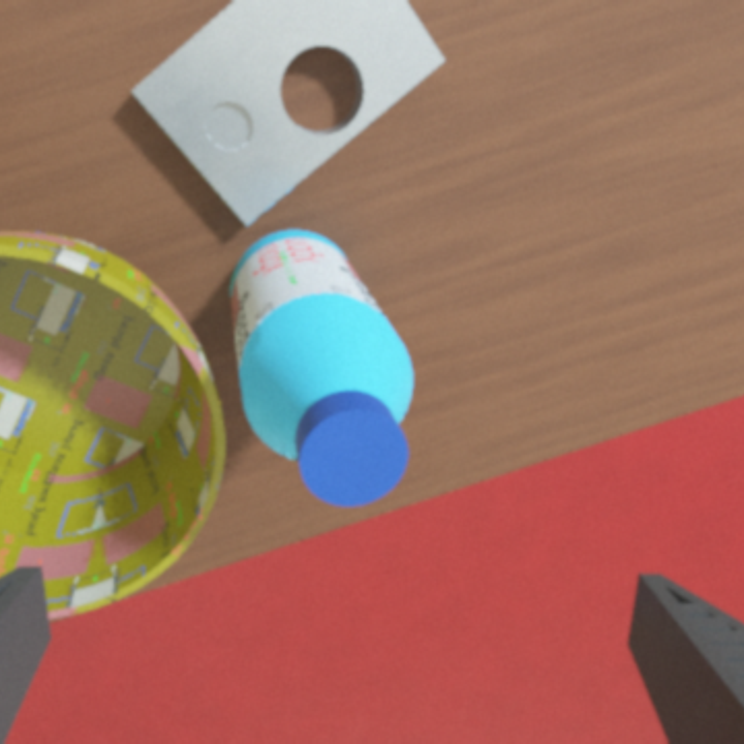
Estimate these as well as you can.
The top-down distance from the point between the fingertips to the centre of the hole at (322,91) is 83mm.
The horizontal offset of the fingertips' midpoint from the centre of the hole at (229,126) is 67mm.
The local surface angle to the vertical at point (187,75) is 90 degrees.
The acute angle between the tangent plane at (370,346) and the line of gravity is 26 degrees.
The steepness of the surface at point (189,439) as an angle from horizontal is 77 degrees.
